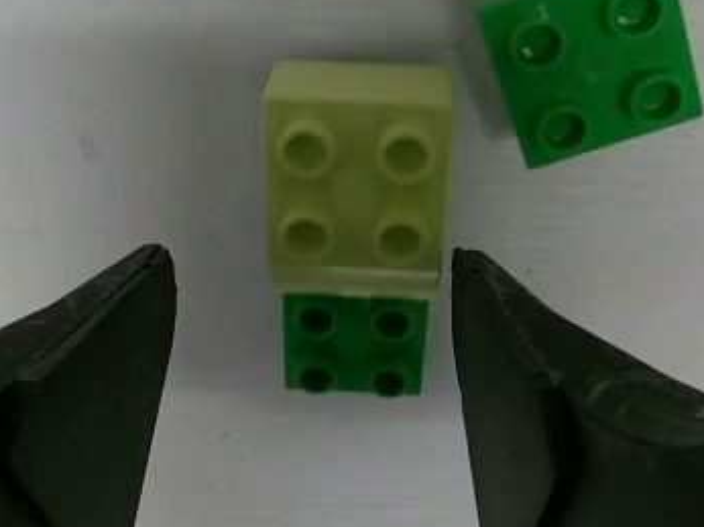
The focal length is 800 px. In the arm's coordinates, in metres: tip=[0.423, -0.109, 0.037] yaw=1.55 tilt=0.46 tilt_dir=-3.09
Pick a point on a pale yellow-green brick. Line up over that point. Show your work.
Pale yellow-green brick: at (359, 176)
Spot straight below the gripper: (310, 266)
Error right in the picture: about 0.010 m
Error up in the picture: about 0.021 m
Picture right, in the arm's axes = (cos(yaw), sin(yaw)) = (cos(1.55), sin(1.55)) = (0.021, 1.000)
Picture up, in the arm's axes = (-sin(yaw), cos(yaw)) = (-1.000, 0.021)
Move = error right * picture right + error up * picture up = 0.010 * (0.021, 1.000) + 0.021 * (-1.000, 0.021) = (-0.021, 0.010) m
Goal = tip + move = (0.423, -0.109) + (-0.021, 0.010) = (0.402, -0.099) m
Distance to move = sqrt((-0.021)^2 + 0.010^2) = 0.023 m
Lined up to begin with (within 0.02 m)? 0.023 >= 0.02, so no
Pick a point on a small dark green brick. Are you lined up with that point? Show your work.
Small dark green brick: at (350, 340)
Spot straight below the gripper: (310, 266)
Error right in the picture: about 0.007 m
Error up in the picture: about -0.027 m
Picture right, in the arm's axes = (cos(yaw), sin(yaw)) = (cos(1.55), sin(1.55)) = (0.021, 1.000)
Picture up, in the arm's axes = (-sin(yaw), cos(yaw)) = (-1.000, 0.021)
Move = error right * picture right + error up * picture up = 0.007 * (0.021, 1.000) + (-0.027) * (-1.000, 0.021) = (0.027, 0.006) m
Goal = tip + move = (0.423, -0.109) + (0.027, 0.006) = (0.450, -0.103) m
Distance to move = sqrt(0.027^2 + 0.006^2) = 0.028 m
Lined up (within 0.02 m)? 0.028 >= 0.02, so no
